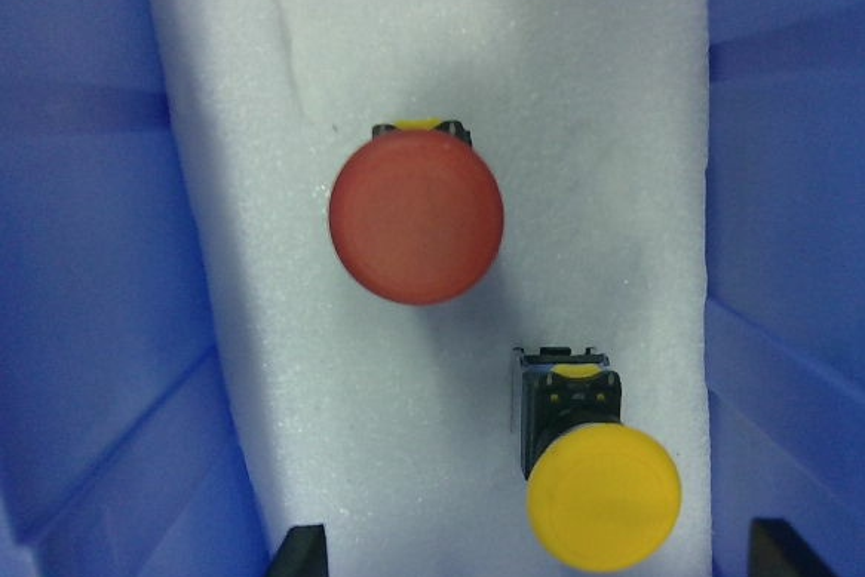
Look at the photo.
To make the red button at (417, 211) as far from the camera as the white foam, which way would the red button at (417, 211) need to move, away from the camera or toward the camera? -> away from the camera
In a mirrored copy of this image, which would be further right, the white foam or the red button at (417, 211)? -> the red button
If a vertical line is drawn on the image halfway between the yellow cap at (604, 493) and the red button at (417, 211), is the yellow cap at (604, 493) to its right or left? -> right
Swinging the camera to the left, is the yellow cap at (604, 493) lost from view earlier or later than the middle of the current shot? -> earlier
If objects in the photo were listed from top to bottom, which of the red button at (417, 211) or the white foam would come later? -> the red button
